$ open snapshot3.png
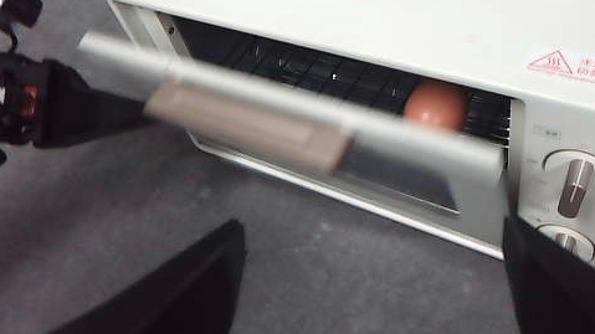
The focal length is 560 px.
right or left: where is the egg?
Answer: Right.
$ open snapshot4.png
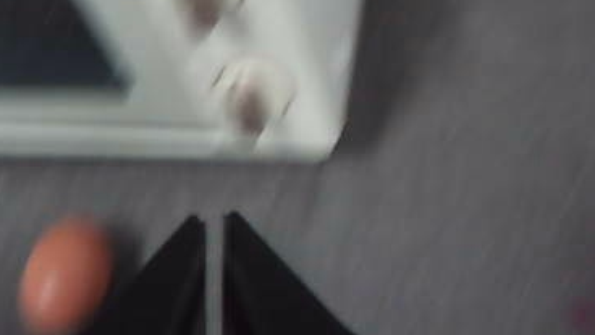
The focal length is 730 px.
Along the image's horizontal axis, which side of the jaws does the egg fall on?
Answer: Left.
